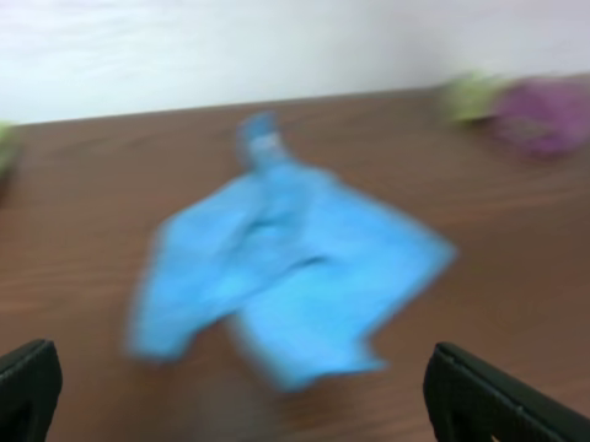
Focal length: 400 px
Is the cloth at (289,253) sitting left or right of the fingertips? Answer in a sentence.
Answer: In this image, the cloth at (289,253) sits on the gripper's right.
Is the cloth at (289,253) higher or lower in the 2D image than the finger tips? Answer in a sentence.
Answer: The cloth at (289,253) is higher in the 2D image.
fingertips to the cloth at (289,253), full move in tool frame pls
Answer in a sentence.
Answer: The hand-frame displacement from the fingertips to the cloth at (289,253) is 44 mm right, 105 mm down and 228 mm forward.
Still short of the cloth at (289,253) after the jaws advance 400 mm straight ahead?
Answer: no
